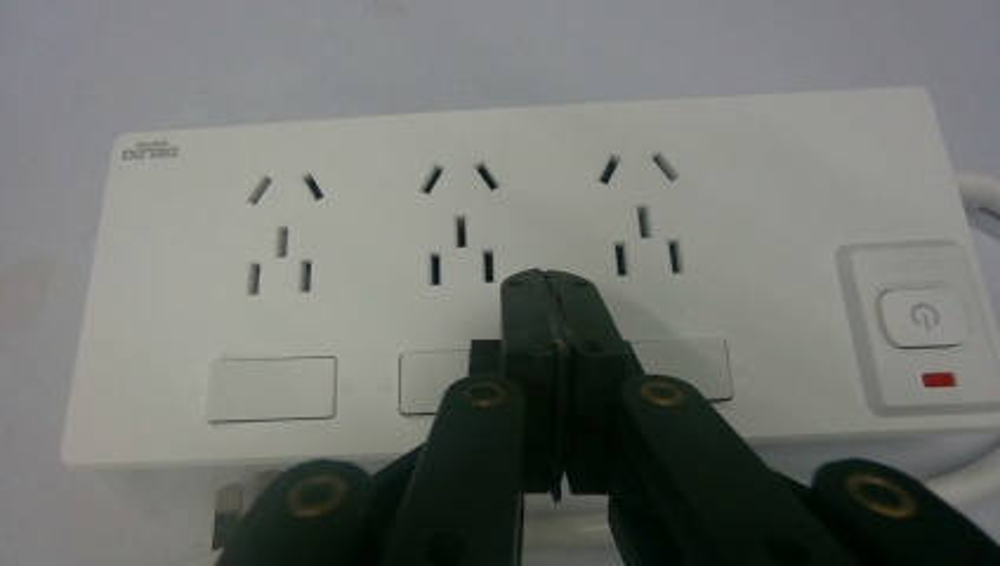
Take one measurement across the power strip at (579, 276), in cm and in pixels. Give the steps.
Actual size ≈ 21.2 cm
Edges: (88, 299), (976, 258)
Size in the image = √((976 − 88)² + (299 − 258)²) = 889 px
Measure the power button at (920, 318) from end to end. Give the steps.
Actual size ≈ 1.8 cm
Edges: (883, 318), (965, 318)
Size in the image = 965 − 883 = 82 px
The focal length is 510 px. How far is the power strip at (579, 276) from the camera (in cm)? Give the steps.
Depth = focal length × actual size ÷ size in the image = 510 × 21.2 ÷ 889 = 12.2 cm
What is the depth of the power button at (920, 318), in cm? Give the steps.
Depth = focal length × actual size ÷ size in the image = 510 × 1.8 ÷ 82 = 11.2 cm
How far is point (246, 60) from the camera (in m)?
0.171
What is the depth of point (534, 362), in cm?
7.6
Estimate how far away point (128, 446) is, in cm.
11.6
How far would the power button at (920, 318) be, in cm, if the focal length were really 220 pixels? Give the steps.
Depth = focal length × actual size ÷ size in the image = 220 × 1.8 ÷ 82 = 4.8 cm
